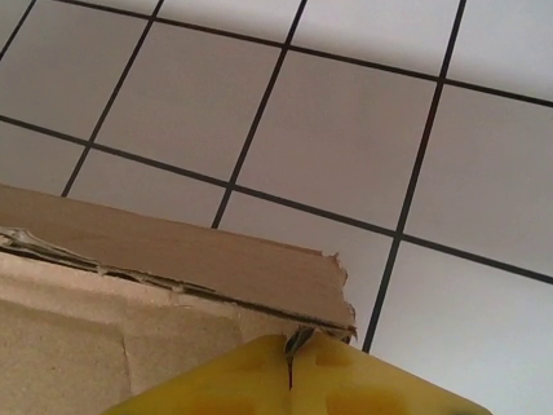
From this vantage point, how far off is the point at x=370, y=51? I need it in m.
Approx. 0.315 m
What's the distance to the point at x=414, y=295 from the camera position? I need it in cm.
Approx. 26.7 cm
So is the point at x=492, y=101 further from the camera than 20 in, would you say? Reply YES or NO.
NO
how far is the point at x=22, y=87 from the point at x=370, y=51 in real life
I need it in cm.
Approx. 23.7 cm
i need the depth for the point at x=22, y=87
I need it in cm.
Approx. 34.6 cm
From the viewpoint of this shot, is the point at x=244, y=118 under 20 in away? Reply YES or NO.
YES
